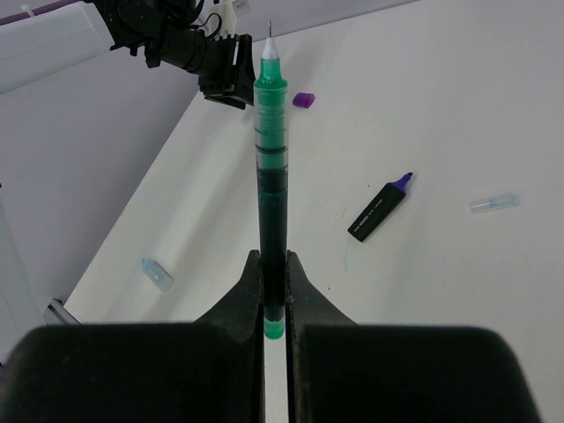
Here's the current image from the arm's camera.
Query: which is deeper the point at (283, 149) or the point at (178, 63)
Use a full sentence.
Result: As for the point at (283, 149) and the point at (178, 63), the farther away is the point at (178, 63).
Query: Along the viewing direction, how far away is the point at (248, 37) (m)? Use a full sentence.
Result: The photo places the point at (248, 37) at a depth of 0.545 meters.
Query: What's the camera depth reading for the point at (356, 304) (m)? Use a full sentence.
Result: The point at (356, 304) has a depth from the camera of 0.362 meters.
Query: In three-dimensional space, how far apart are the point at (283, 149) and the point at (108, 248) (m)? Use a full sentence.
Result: As the crow flies, the point at (283, 149) to the point at (108, 248) is 0.699 meters.
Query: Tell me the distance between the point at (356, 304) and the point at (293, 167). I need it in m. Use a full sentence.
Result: The straight-line distance between the point at (356, 304) and the point at (293, 167) is 0.234 meters.
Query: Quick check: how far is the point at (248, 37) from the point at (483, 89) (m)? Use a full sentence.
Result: Between the point at (248, 37) and the point at (483, 89), the distance is 0.349 meters.
